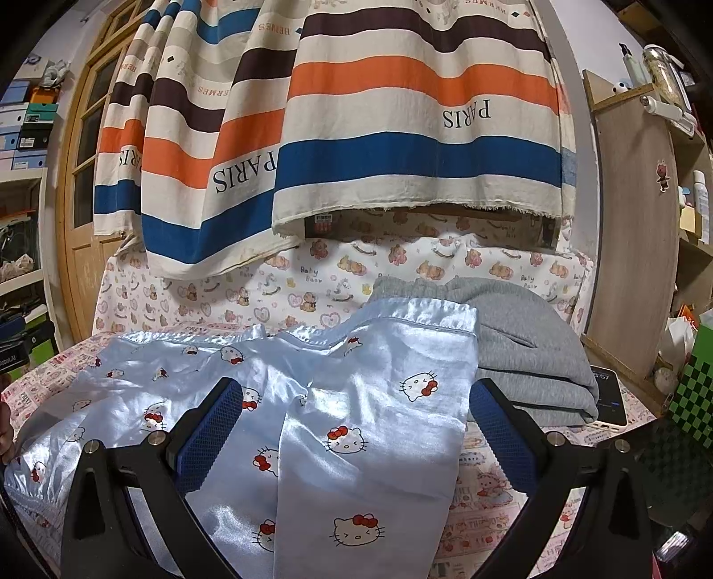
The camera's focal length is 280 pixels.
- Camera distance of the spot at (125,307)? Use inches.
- 20.9 inches
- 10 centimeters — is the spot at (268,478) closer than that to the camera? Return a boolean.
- false
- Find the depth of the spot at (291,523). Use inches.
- 4.9 inches
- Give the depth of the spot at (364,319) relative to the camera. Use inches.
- 12.3 inches
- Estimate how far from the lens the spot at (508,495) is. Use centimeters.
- 14.1 centimeters
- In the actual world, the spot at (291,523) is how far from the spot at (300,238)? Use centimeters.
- 38.7 centimeters
